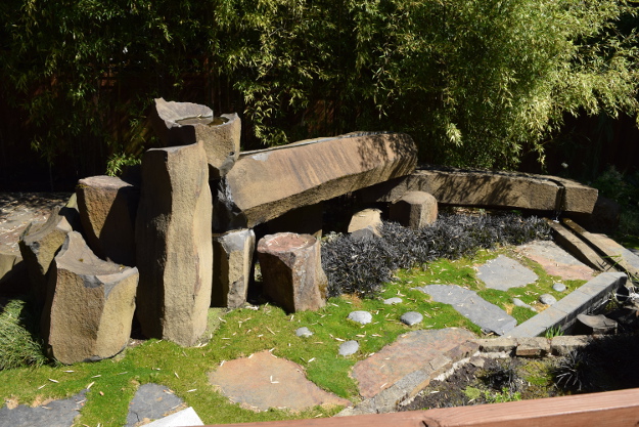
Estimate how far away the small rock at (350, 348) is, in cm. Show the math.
Edge pixels: (338, 348), (359, 348)
Physical span ≈ 13.8 cm
Apparent span = 359 - 338 = 21 px
Focal length ≈ 530 px
Distance = focal length * physical span / apparent span = 530 * 13.8 / 21 = 348.3 cm
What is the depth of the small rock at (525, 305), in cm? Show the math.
Edge pixels: (512, 301), (535, 309)
Physical span ≈ 20.1 cm
Apparent span = sqrt((535 - 512)^2 + (309 - 301)^2) = 24 px
Distance = focal length * physical span / apparent span = 530 * 20.1 / 24 = 443.9 cm
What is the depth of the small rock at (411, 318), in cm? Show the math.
Edge pixels: (401, 321), (422, 315)
Physical span ≈ 16.5 cm
Apparent span = sqrt((422 - 401)^2 + (321 - 315)^2) = 22 px
Distance = focal length * physical span / apparent span = 530 * 16.5 / 22 = 397.5 cm
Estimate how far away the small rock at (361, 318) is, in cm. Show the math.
Edge pixels: (348, 314), (372, 319)
Physical span ≈ 17.9 cm
Apparent span = sqrt((372 - 348)^2 + (319 - 314)^2) = 25 px
Distance = focal length * physical span / apparent span = 530 * 17.9 / 25 = 379.5 cm
